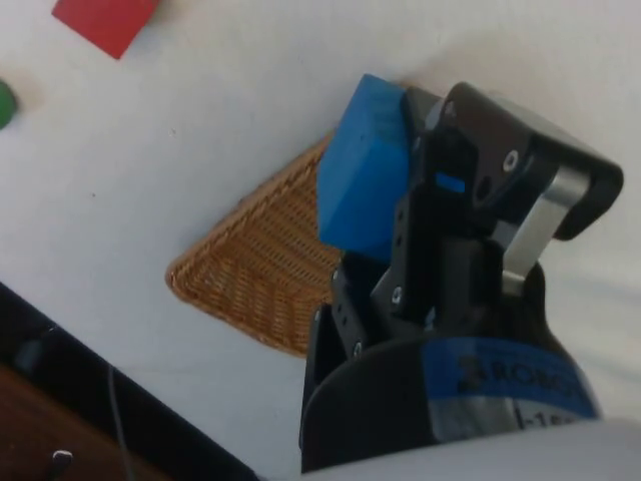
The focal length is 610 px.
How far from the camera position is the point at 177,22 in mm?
438

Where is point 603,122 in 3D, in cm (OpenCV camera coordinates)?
(21.7, -9.9, 47.5)

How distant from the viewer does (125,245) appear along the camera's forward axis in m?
0.605

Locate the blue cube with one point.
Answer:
(366, 180)

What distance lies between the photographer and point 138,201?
0.563 m

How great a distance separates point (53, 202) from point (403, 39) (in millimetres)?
352

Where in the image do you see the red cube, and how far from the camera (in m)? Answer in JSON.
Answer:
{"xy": [105, 20], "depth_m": 0.388}

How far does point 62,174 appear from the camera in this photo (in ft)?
1.791

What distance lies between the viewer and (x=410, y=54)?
0.444 metres

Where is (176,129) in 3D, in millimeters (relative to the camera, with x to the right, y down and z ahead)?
(-120, -100, 503)

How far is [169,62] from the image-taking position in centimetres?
46.1

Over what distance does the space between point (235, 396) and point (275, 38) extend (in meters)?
0.498

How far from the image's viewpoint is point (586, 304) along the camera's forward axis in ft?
2.044

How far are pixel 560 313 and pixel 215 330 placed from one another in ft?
1.227

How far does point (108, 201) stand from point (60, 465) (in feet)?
2.164

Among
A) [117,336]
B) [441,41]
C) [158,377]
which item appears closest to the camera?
[441,41]

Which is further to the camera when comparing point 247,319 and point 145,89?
point 247,319

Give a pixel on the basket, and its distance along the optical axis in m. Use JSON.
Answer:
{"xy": [260, 282], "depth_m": 0.602}

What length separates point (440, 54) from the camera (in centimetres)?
44.3

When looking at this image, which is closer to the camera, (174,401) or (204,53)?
(204,53)
